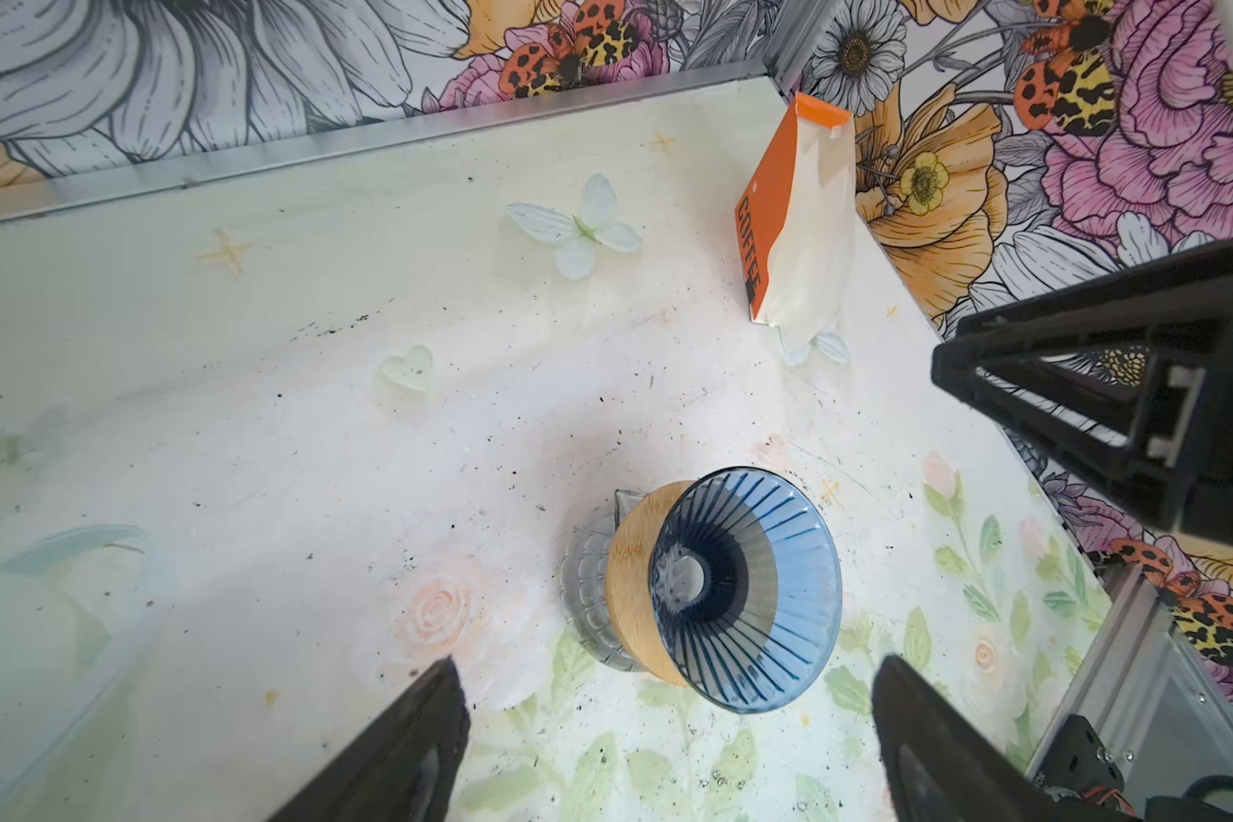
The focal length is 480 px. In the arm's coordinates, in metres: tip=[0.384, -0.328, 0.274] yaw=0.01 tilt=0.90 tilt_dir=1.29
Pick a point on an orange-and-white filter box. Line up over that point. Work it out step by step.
Orange-and-white filter box: pixel (796, 210)
Where the gripper would land: (534, 646)
Error right in the picture ≈ 0.170 m
Error up in the picture ≈ 0.307 m
Picture right, in the arm's axes = (cos(yaw), sin(yaw)) = (cos(0.01), sin(0.01)) = (1.000, 0.010)
Picture up, in the arm's axes = (-sin(yaw), cos(yaw)) = (-0.010, 1.000)
Move = error right · picture right + error up · picture up = 0.170 · (1.000, 0.010) + 0.307 · (-0.010, 1.000) = (0.167, 0.309) m
Target = tip + move = (0.384, -0.328) + (0.167, 0.309) = (0.551, -0.019) m
Length of the move = √(0.167² + 0.309²) = 0.351 m
Lined up to begin with (within 0.02 m)? 0.351 ≥ 0.02, so no
